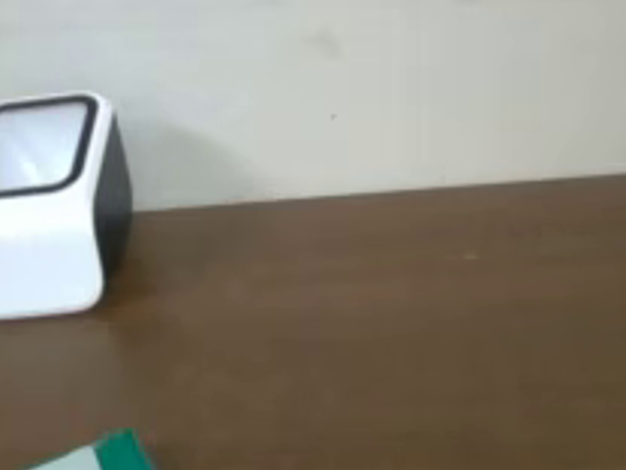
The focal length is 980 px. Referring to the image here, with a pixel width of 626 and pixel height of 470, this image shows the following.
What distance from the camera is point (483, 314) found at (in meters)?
0.48

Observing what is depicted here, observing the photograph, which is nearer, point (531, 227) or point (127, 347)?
point (127, 347)

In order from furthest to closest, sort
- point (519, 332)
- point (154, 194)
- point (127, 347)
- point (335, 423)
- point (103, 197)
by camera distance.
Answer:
point (154, 194)
point (103, 197)
point (127, 347)
point (519, 332)
point (335, 423)

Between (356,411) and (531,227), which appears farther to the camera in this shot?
(531,227)

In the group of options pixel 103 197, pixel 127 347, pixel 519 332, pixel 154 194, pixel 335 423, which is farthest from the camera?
pixel 154 194

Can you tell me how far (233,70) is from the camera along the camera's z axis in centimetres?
61.1

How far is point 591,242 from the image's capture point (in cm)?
52.6

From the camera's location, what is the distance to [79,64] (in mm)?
623

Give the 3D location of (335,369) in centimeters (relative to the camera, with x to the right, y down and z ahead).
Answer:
(1.1, 6.3, 45.0)

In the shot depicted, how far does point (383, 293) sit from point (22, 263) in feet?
0.63

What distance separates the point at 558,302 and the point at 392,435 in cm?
12.6

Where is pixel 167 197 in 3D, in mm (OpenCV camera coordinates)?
(-96, -24, 655)

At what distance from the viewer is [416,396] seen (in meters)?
0.42

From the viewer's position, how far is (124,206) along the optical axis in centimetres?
61.2

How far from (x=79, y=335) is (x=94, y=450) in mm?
133

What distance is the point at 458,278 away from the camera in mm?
512

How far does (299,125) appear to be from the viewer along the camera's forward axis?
0.62 meters

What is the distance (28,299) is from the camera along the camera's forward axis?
53.4 cm

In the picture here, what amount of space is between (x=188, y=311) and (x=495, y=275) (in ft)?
0.54

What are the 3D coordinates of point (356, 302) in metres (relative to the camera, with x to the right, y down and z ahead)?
(0.023, 0.036, 0.504)

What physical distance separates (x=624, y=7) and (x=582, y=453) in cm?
29.5

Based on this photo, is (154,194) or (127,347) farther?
(154,194)

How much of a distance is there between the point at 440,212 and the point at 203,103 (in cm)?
16.4
